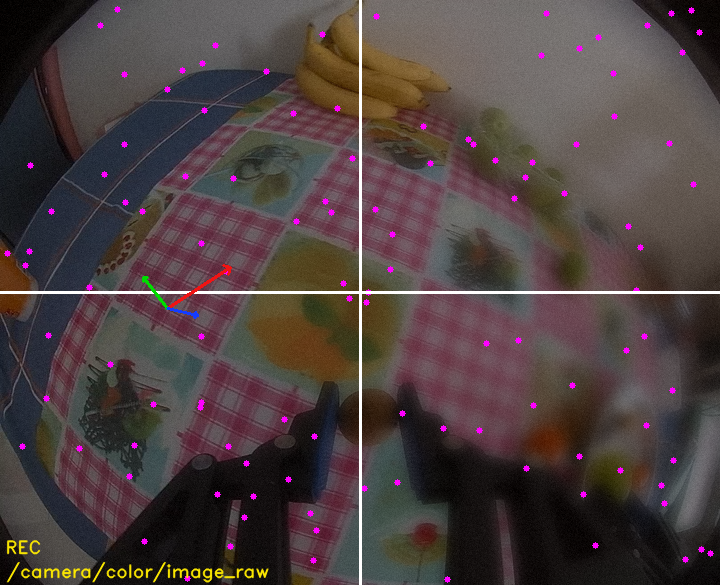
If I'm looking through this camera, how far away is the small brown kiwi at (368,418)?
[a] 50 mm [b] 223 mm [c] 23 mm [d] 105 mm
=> d
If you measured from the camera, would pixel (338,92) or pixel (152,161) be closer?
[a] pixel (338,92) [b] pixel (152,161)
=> b
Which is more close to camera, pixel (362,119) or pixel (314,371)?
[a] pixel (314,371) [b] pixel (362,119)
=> a
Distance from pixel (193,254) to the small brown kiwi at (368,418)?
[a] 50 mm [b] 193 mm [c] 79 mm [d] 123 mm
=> b
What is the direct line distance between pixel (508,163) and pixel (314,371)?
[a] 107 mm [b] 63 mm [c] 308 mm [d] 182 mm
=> c
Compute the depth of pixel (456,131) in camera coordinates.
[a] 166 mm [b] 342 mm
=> b
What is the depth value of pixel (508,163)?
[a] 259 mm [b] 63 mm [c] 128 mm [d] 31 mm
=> a
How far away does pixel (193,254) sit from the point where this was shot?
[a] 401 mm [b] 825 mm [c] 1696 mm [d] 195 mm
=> d
